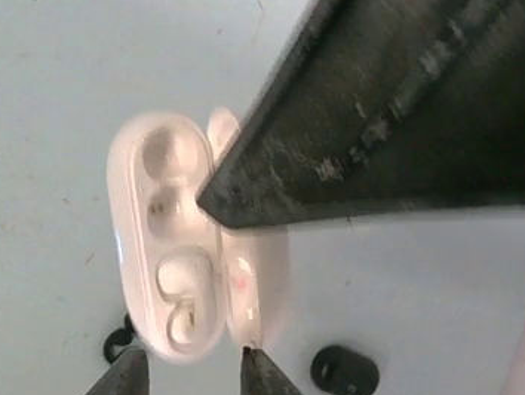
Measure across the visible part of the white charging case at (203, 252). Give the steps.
Actual size ~ 6.0 cm
Edge pixels: (182, 116), (217, 342)
Apparent size = sqrt((217 - 182)**2 + (342 - 116)**2) = 229 px
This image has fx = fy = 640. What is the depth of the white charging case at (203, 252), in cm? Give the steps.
Distance = focal length * actual size / apparent size = 640 * 6.0 / 229 = 16.8 cm
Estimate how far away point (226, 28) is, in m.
0.399
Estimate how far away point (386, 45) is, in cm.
11.9
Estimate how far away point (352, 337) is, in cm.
51.6
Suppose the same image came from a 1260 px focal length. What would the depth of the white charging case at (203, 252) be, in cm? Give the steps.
Distance = focal length * actual size / apparent size = 1260 * 6.0 / 229 = 33.0 cm
